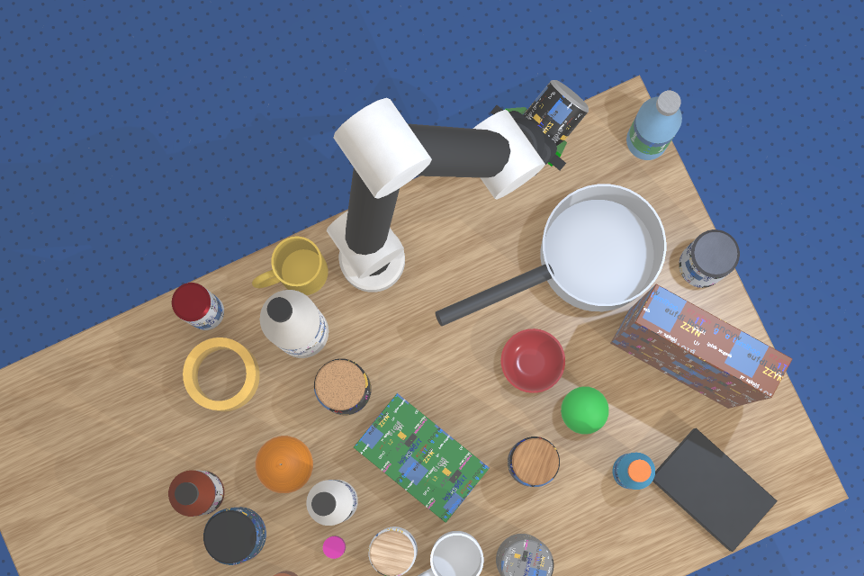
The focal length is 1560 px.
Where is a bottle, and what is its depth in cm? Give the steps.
Position in the image: (634, 471)
Edges: (634, 453), (634, 489)
Size in pixels = 489 − 453 = 36 px
Physical size ≈ 4.8 cm
Depth = focal length × physical size ÷ size in pixels = 1560 × 4.8 ÷ 36 = 208.0 cm
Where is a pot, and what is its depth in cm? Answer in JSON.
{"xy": [588, 254], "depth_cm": 222.9}
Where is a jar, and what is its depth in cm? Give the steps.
Position in the image: (342, 387)
Edges: (322, 366), (362, 407)
Size in pixels = √((362 − 322)² + (407 − 366)²) = 57 px
Physical size ≈ 7.8 cm
Depth = focal length × physical size ÷ size in pixels = 1560 × 7.8 ÷ 57 = 213.5 cm
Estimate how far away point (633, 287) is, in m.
2.223
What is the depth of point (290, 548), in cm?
218.9
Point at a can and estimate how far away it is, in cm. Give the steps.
Position in the image: (709, 258)
Edges: (693, 241), (725, 276)
Size in pixels = √((725 − 693)² + (276 − 241)²) = 47 px
Physical size ≈ 6.4 cm
Depth = focal length × physical size ÷ size in pixels = 1560 × 6.4 ÷ 47 = 212.4 cm
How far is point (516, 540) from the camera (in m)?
2.055
